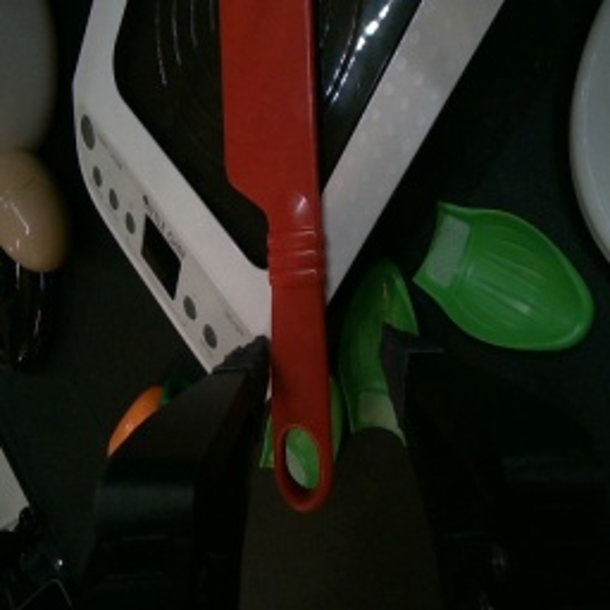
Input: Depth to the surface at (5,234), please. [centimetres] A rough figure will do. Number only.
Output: 22
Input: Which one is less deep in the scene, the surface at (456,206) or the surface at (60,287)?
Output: surface at (456,206)
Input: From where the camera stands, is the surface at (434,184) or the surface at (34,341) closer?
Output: surface at (434,184)
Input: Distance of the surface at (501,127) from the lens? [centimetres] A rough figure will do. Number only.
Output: 13
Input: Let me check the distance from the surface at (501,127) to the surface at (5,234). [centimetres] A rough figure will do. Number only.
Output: 26
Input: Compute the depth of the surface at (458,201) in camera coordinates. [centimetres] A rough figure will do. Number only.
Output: 14
